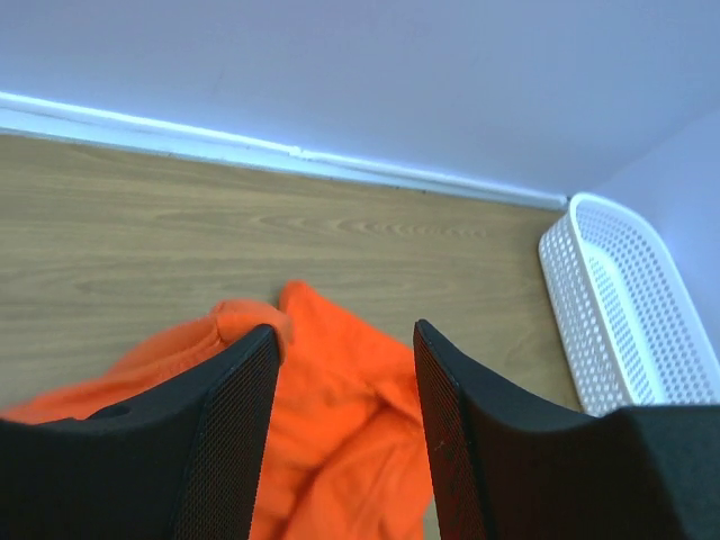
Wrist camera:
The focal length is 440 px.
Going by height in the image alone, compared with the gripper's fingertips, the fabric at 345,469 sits lower.
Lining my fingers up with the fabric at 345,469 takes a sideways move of 0.009 m left.
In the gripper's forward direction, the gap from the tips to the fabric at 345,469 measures 0.027 m.
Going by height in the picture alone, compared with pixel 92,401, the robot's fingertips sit higher.
